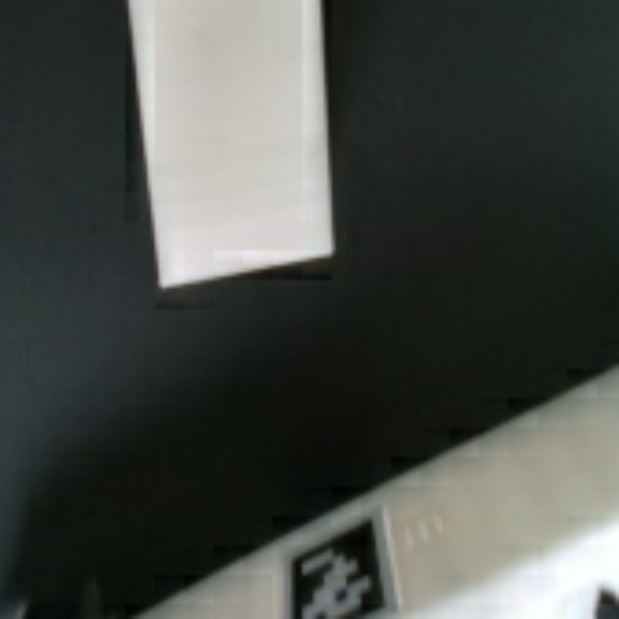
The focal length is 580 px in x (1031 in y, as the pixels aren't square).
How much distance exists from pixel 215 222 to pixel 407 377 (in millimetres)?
57

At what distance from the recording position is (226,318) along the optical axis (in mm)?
134

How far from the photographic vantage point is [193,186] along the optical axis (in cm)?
10.0

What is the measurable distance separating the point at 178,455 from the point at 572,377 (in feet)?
0.311

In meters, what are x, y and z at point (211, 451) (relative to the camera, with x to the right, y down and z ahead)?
(-0.024, 0.019, 0.140)

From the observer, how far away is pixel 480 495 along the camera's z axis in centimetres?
12.9

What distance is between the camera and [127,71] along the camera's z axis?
125 millimetres

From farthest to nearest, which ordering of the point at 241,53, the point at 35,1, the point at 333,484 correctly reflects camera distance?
the point at 333,484 → the point at 35,1 → the point at 241,53

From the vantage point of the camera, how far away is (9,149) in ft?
0.415

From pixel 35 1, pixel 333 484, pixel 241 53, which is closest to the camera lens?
pixel 241 53

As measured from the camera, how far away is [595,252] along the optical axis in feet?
0.440

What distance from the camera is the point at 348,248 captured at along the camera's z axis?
5.21 inches

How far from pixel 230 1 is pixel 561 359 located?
0.091 m

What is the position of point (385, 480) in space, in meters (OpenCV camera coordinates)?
(0.019, 0.024, 0.143)

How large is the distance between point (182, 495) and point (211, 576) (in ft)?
0.047

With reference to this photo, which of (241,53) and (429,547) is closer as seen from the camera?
(241,53)

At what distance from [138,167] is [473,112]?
2.90 inches

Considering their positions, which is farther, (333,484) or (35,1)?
(333,484)

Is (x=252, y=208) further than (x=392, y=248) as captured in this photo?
No

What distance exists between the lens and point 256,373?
13.7 centimetres

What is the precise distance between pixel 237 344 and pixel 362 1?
0.051 m

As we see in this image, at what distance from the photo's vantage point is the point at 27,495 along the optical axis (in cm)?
14.0

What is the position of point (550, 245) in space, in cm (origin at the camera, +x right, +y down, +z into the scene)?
(5.5, -0.8, 13.4)
